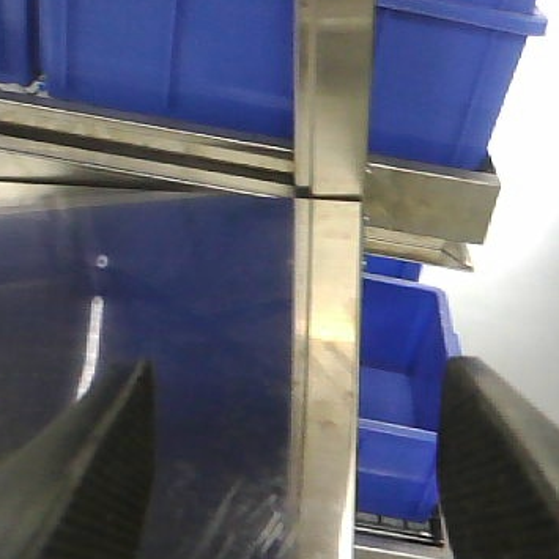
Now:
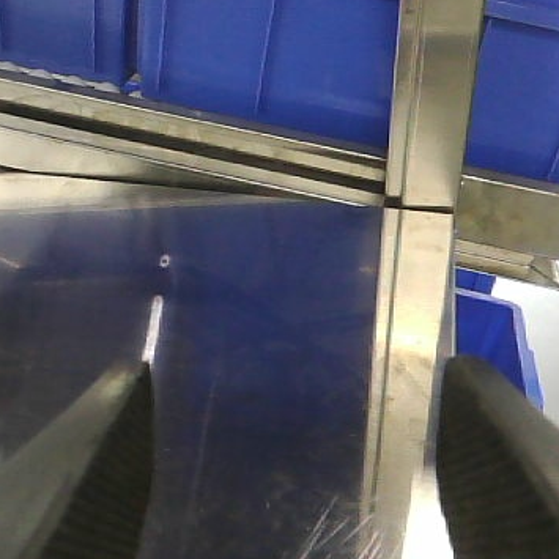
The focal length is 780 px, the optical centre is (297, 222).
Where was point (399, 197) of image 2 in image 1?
[308, 187]
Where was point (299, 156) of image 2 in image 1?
[210, 151]
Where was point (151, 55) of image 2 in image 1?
[56, 55]
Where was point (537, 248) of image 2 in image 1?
[447, 232]
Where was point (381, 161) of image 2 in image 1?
[289, 152]
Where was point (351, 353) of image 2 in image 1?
[257, 341]
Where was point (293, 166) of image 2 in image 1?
[204, 160]
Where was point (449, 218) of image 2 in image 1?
[357, 205]
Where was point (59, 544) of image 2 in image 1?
on the gripper
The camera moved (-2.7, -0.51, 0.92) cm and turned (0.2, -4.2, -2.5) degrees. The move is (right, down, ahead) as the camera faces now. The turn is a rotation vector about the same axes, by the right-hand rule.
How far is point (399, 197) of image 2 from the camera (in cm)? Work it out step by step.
Match in image 1: (308, 187)
Lens distortion: small
With the camera's turn undone = (308, 187) rotated by (-0.2, 4.2, 2.5) degrees = (367, 191)
Disparity in x = 367 - 399 = -32 px
Pixels from centre = 367 - 297 = 70 px
Depth = (focal length × move right - pixels from centre × move ahead) / disparity = (780 × (-2.7) - 70 × 0.92) / (-32) = (-2106 - 64.4) / (-32) = -2170.4 / (-32) = 67.8 cm
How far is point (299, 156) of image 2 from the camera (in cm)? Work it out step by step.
Match in image 1: (210, 151)
Lens distortion: small
With the camera's turn undone = (210, 151) rotated by (-0.2, 4.2, 2.5) degrees = (271, 152)
Disparity in x = 271 - 299 = -28 px
Pixels from centre = 271 - 297 = -26 px
Depth = (focal length × move right - pixels from centre × move ahead) / disparity = (780 × (-2.7) - (-26) × 0.92) / (-28) = (-2106 - (-23.92)) / (-28) = -2082.08 / (-28) = 74.4 cm
